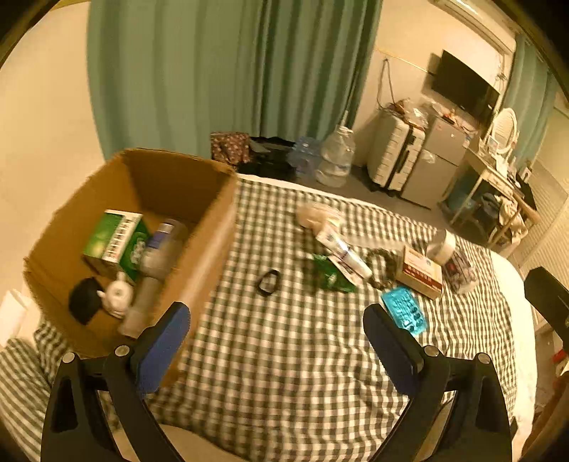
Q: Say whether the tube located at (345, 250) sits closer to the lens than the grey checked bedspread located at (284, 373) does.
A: No.
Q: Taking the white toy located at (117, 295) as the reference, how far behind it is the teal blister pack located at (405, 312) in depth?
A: Depth difference is 7.9 cm.
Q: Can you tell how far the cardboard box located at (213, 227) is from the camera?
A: The cardboard box located at (213, 227) sits about 22.5 cm away.
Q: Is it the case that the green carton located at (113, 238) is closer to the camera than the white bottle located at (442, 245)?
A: Yes.
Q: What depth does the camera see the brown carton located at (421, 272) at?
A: About 32.9 cm.
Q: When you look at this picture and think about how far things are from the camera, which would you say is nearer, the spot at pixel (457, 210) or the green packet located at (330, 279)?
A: The green packet located at (330, 279) is closest.
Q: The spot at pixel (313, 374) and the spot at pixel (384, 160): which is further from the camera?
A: It would be the spot at pixel (384, 160).
